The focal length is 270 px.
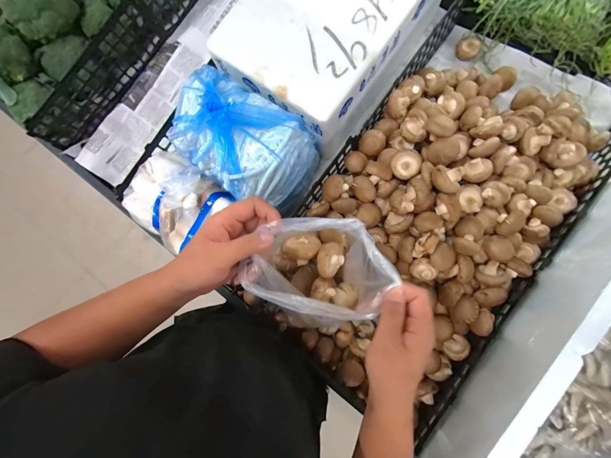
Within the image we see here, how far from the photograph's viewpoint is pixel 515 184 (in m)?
0.454

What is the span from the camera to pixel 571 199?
0.471m

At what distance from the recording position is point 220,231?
0.885ft

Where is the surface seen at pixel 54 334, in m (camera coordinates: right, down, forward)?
(-0.281, 0.118, 0.298)

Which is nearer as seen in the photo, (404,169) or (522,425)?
(522,425)

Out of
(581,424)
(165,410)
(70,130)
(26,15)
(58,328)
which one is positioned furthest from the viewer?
(70,130)

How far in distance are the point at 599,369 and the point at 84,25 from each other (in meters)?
1.098

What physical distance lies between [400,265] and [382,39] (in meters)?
0.391

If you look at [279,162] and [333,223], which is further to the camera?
[279,162]

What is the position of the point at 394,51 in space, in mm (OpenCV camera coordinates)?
(168, -336, 501)

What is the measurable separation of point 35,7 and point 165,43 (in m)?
0.235

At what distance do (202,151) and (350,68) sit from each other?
278mm

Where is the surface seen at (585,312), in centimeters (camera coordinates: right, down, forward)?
(35.7, 10.7, 33.9)

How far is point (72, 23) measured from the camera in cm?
57.6

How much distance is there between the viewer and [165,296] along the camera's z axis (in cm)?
28.3

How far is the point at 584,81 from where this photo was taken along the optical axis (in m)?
0.529

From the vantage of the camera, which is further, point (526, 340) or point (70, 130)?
point (70, 130)

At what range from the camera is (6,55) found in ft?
1.782

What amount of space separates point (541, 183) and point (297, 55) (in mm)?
481

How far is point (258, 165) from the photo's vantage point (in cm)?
42.0

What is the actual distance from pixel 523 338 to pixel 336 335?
0.302 m

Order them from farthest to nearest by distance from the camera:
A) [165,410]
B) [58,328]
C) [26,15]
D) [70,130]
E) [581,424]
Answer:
1. [70,130]
2. [26,15]
3. [581,424]
4. [58,328]
5. [165,410]

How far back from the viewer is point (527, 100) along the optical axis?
535 mm
